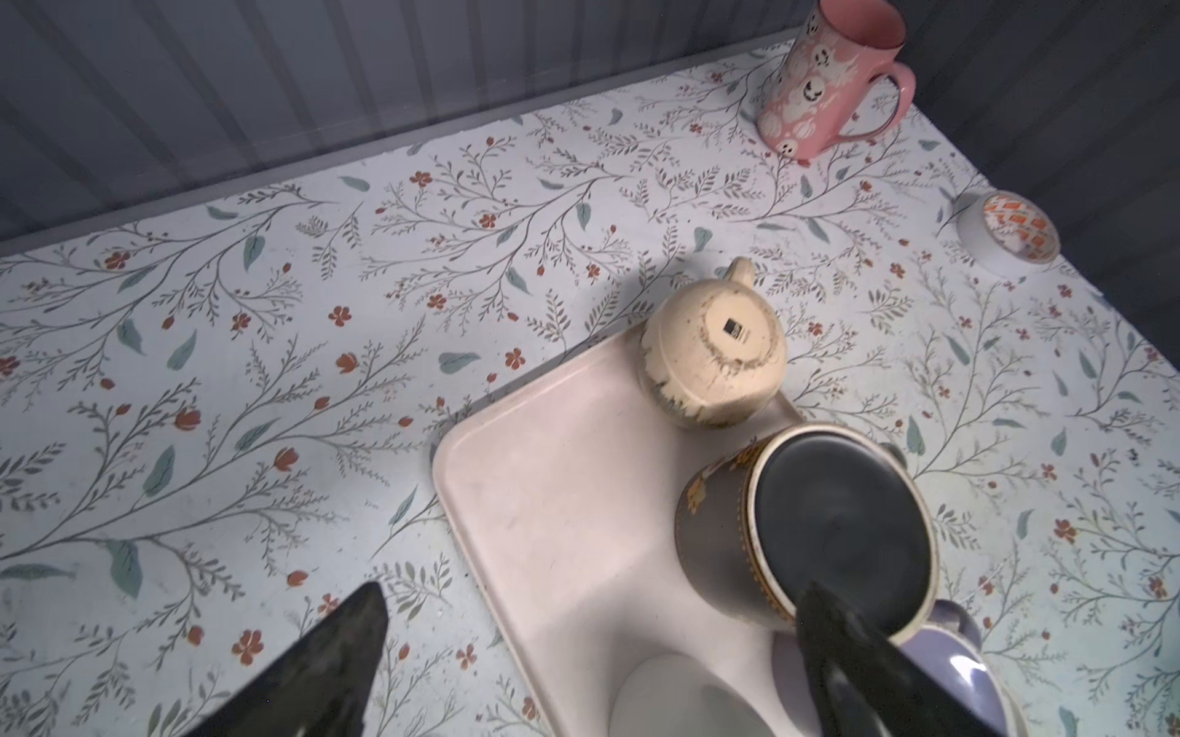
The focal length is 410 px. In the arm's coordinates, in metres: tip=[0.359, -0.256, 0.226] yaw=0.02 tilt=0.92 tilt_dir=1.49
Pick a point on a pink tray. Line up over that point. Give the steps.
Pink tray: at (542, 511)
Spot straight below the gripper: (552, 586)
Offset right in the image: about -0.009 m
Offset up in the image: about 0.046 m
Image right, in the arm's axes = (cos(yaw), sin(yaw)) = (cos(0.02), sin(0.02)) = (1.000, 0.020)
Image up, in the arm's axes = (-sin(yaw), cos(yaw)) = (-0.020, 1.000)
Move = offset right * image right + offset up * image up = -0.009 * (1.000, 0.020) + 0.046 * (-0.020, 1.000) = (-0.010, 0.046) m
Goal = tip + move = (0.359, -0.256) + (-0.010, 0.046) = (0.349, -0.210) m
Length of the move = sqrt((-0.010)^2 + 0.046^2) = 0.047 m
Lined up before the move (within 0.02 m)? 0.047 >= 0.02, so no
